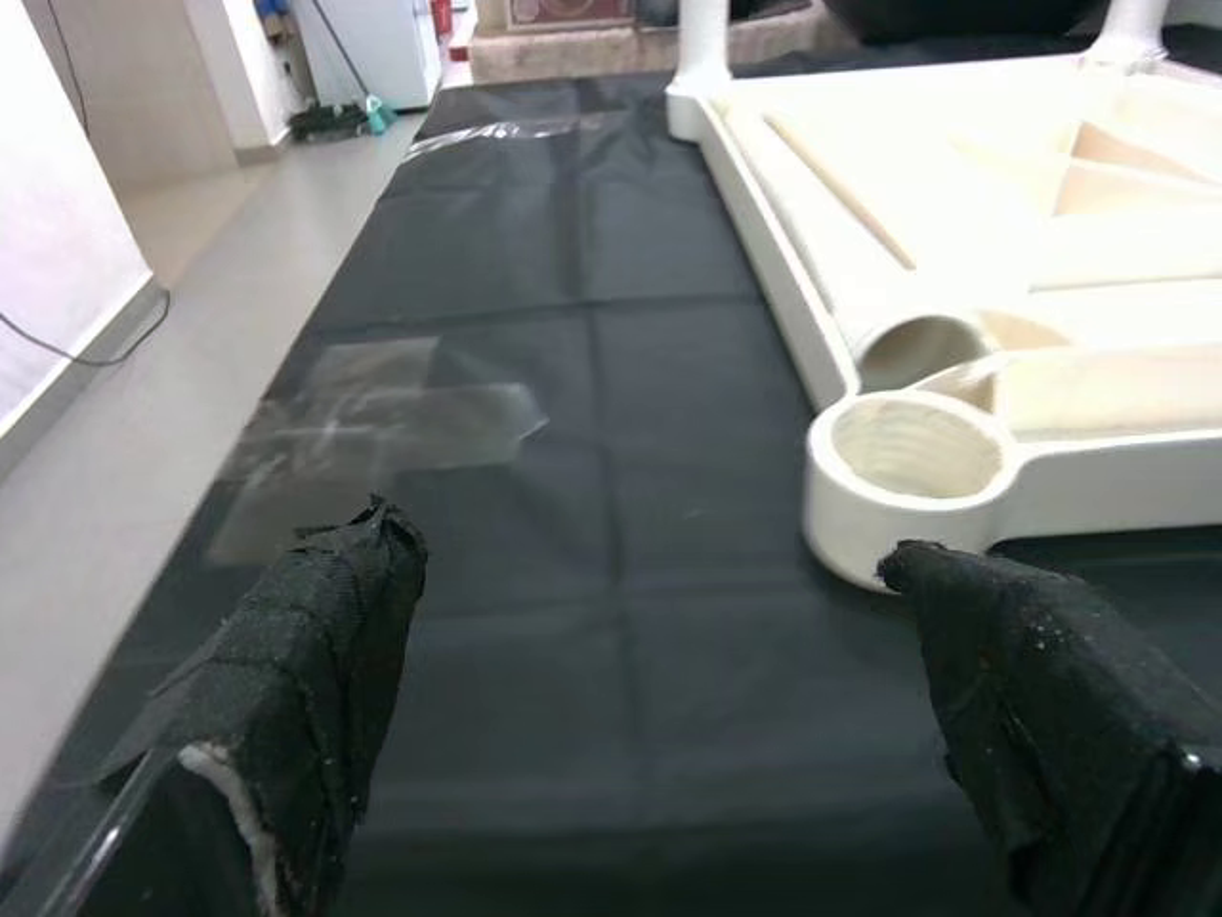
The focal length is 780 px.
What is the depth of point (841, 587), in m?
0.235
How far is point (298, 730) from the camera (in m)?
0.067
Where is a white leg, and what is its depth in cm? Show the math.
Position in the image: (701, 75)
Edges: (678, 66), (727, 73)
Apparent size = sqrt((727 - 678)**2 + (73 - 66)**2) = 49 px
Physical size ~ 4.0 cm
Distance = focal length * physical size / apparent size = 780 * 4.0 / 49 = 63.7 cm
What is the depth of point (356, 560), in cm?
8.5
